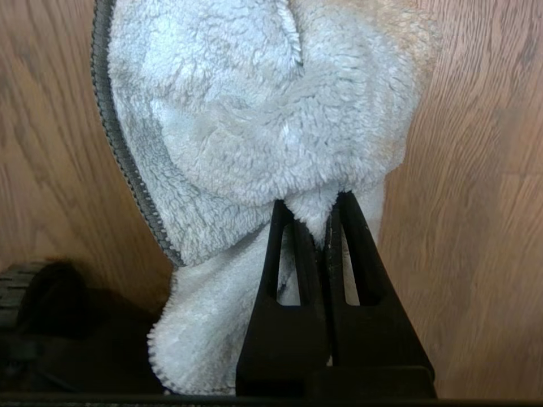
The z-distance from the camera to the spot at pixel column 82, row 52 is 40.9 cm.
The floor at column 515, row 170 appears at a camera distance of 43.2 cm.
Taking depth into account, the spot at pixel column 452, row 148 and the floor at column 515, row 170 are 8.9 cm apart.
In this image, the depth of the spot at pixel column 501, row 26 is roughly 36.8 cm.
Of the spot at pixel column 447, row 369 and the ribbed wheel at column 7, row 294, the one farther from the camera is the spot at pixel column 447, row 369.
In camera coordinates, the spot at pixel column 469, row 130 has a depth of 41.2 cm.
